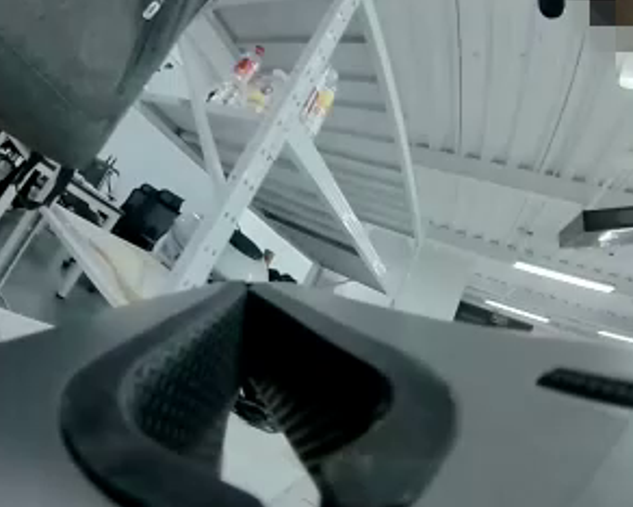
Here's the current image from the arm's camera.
How far away does the spot at pixel column 378, row 111 sit from the point where this was shot in cm? Round it. Spell it out.

One hundred eleven centimetres

Which is closest to the camera between the spot at pixel column 397, row 9 and the spot at pixel column 441, row 105?

The spot at pixel column 397, row 9

How much further away from here is the spot at pixel column 445, row 3 than the spot at pixel column 293, row 92 in cm? Round it. Spell it out.

Ninety-six centimetres

For this image, determine the depth of the spot at pixel column 449, row 115. Use cm. Round it. Spell it out.

Two hundred fifty-two centimetres

From the camera, how far is the spot at pixel column 456, row 81 in cm? Round it. Spell it out.

Two hundred nine centimetres

